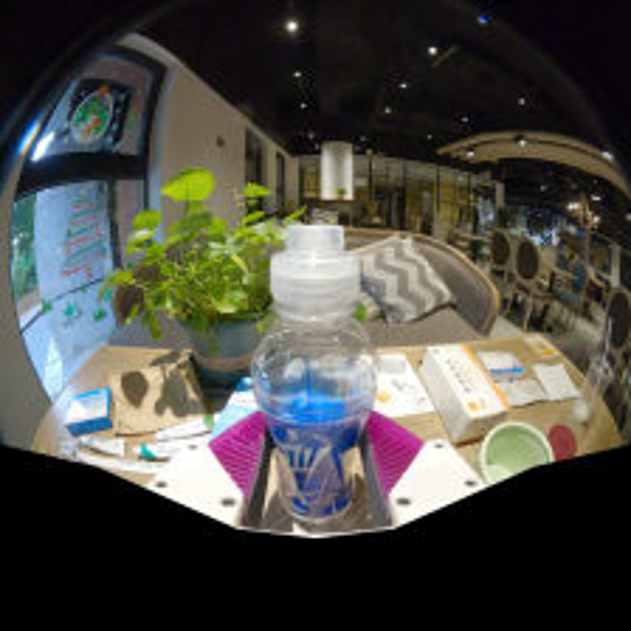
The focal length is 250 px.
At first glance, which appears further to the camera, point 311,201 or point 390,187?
point 390,187

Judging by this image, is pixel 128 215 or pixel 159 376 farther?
pixel 128 215

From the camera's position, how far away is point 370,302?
3.590 feet

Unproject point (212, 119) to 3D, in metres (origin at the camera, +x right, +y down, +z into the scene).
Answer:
(-1.076, -2.005, 1.732)

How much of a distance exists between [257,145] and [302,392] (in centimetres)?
461.5

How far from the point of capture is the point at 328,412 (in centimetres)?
9.3

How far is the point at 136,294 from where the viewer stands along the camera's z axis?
37.76 inches

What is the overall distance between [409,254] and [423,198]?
5409 millimetres

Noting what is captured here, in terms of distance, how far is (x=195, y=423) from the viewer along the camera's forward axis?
26.5 centimetres

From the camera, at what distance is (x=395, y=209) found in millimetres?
5490

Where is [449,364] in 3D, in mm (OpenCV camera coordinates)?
(190, 73, 312)

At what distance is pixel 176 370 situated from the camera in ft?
1.023

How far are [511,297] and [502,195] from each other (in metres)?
4.676

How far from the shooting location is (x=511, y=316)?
226.2cm

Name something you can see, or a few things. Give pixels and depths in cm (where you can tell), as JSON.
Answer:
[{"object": "round pot", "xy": [221, 353], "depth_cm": 30.2}, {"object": "round green cup", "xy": [519, 446]}, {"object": "white cap", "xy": [316, 269]}]

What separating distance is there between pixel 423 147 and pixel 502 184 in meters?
2.526

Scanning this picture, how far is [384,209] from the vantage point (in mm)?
5518

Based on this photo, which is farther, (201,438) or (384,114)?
(384,114)
